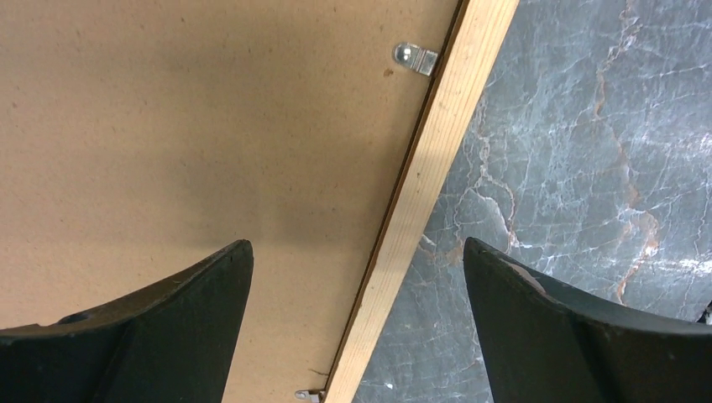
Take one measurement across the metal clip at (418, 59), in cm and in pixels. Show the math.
Physical size ≈ 1.5 cm
Edges: (393, 50), (434, 65)
Size in the image = √((434 - 393)² + (65 - 50)²) = 44 px
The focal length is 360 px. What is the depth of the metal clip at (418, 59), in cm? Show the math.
Depth = focal length · physical size / size in the image = 360 · 1.5 / 44 = 12.3 cm
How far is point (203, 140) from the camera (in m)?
0.146
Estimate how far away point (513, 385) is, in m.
0.101
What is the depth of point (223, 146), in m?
0.146
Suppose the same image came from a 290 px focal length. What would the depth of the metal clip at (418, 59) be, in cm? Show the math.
Depth = focal length · physical size / size in the image = 290 · 1.5 / 44 = 9.9 cm
